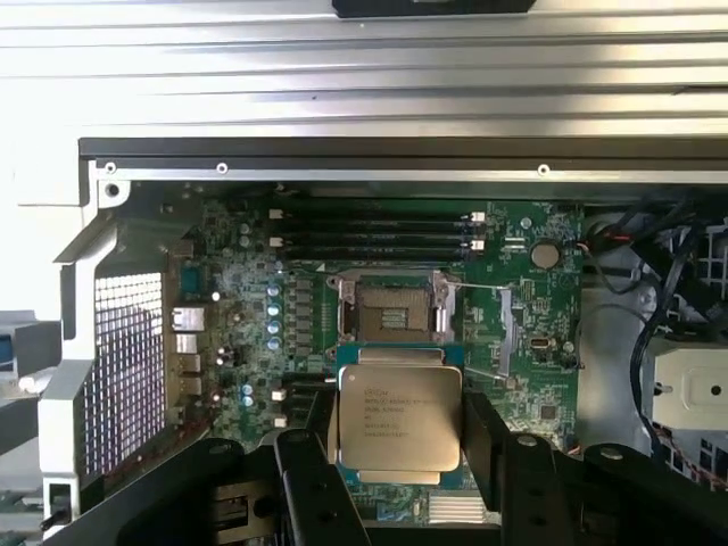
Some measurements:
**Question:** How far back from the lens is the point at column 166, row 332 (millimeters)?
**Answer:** 322 mm.

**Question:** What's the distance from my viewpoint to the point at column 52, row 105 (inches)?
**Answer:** 7.8 in.

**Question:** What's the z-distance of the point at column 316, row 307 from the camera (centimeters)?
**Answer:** 35.0 cm.

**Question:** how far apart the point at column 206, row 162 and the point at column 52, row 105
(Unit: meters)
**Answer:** 0.075 m.

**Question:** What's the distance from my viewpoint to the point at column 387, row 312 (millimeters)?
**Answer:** 348 mm.

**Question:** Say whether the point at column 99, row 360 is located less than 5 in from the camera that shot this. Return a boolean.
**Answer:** False

